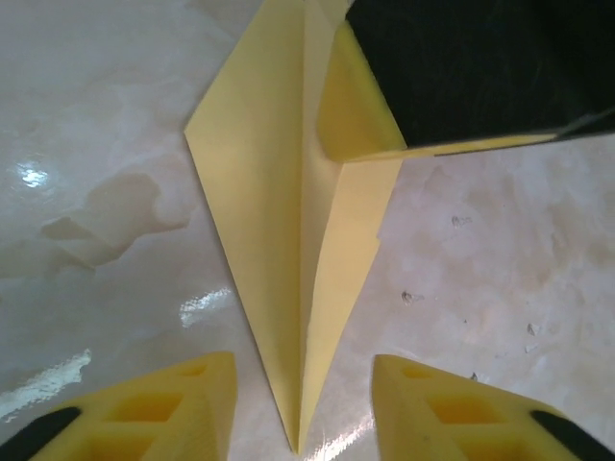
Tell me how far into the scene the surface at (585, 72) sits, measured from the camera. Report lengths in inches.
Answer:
About 2.3 inches.
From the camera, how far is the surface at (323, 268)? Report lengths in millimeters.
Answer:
Close to 154 millimeters.
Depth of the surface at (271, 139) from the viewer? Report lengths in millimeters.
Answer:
Around 156 millimeters.
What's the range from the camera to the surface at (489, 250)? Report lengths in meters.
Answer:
That's 0.201 meters.
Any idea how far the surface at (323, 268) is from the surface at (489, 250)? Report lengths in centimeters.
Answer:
Around 10.3 centimeters.
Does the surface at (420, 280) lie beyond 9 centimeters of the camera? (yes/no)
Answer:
yes
